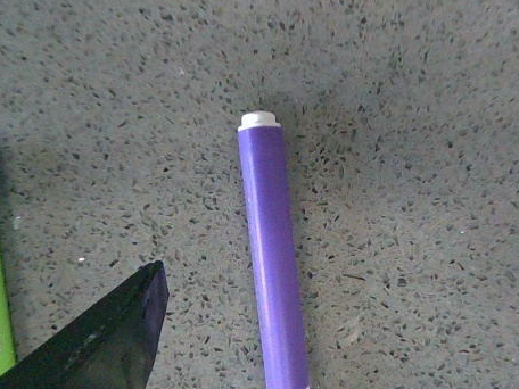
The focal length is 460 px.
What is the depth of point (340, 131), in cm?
16.5
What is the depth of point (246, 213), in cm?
15.7
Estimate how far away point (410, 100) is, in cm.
16.4
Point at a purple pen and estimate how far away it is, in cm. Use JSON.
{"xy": [261, 132], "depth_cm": 15.2}
